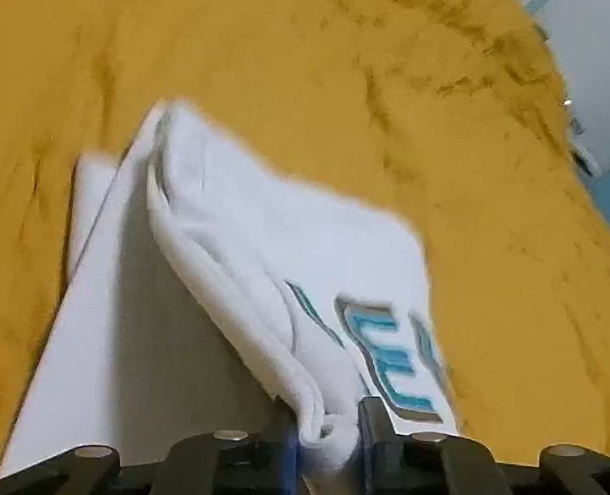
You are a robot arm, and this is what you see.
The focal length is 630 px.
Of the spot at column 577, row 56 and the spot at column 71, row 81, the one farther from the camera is the spot at column 577, row 56.
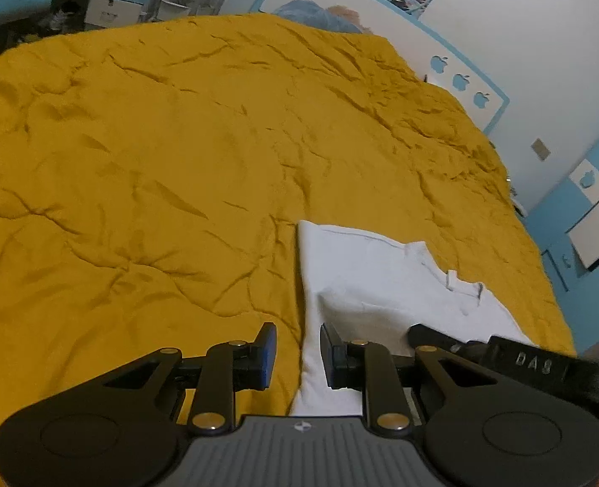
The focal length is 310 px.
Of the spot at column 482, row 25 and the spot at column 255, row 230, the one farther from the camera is the spot at column 482, row 25.
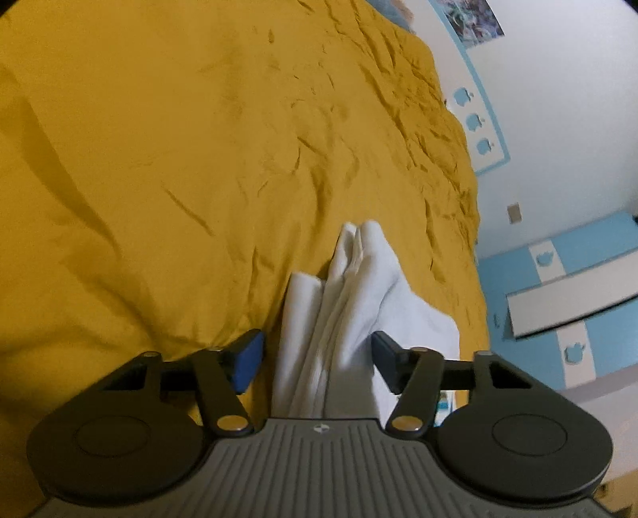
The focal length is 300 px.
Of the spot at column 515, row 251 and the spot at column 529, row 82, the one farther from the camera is the spot at column 515, row 251.
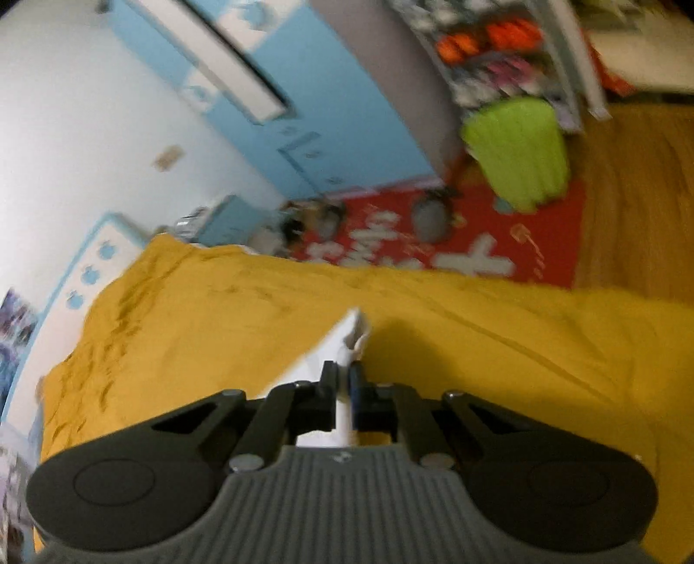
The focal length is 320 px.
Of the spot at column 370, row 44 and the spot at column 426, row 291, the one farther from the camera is the spot at column 370, row 44.
